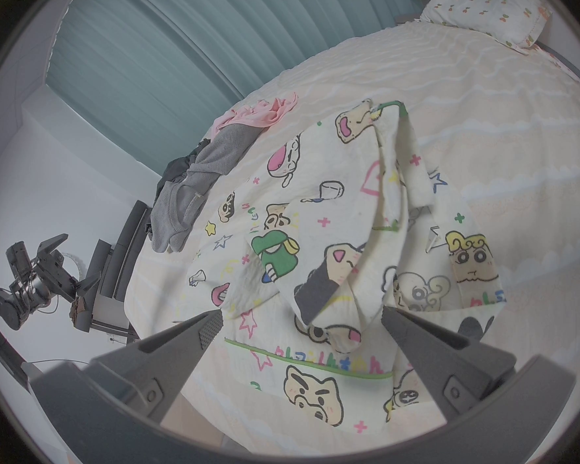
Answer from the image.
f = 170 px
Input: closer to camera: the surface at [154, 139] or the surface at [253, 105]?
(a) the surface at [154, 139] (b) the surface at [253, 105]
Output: (b) the surface at [253, 105]
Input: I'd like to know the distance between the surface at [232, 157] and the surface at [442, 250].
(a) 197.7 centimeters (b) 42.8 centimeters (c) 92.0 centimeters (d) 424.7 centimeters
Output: (b) 42.8 centimeters
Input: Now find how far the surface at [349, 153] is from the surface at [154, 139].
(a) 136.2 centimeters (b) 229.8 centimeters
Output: (b) 229.8 centimeters
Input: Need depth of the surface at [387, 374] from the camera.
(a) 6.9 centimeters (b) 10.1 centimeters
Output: (a) 6.9 centimeters
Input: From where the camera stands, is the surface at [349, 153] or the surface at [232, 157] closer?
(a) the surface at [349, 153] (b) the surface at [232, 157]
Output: (a) the surface at [349, 153]
